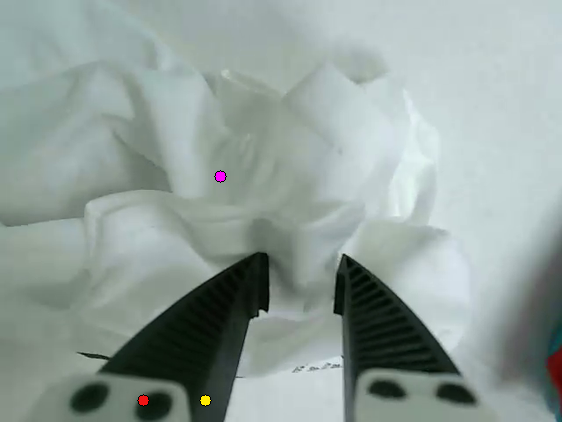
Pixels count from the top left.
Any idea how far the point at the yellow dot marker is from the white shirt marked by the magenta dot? 3.6 in
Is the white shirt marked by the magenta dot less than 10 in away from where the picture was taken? yep
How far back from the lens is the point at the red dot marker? 2.8 in
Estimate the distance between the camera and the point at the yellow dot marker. 3.1 in
